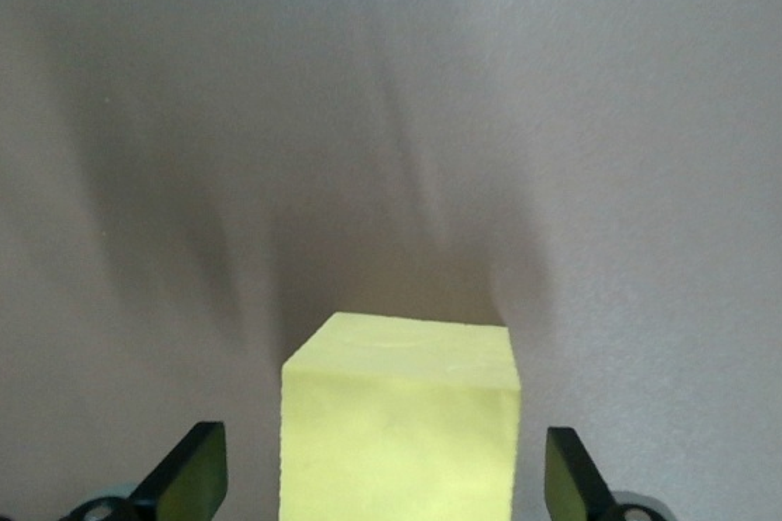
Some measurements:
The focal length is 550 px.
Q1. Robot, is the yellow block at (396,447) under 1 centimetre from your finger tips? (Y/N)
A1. N

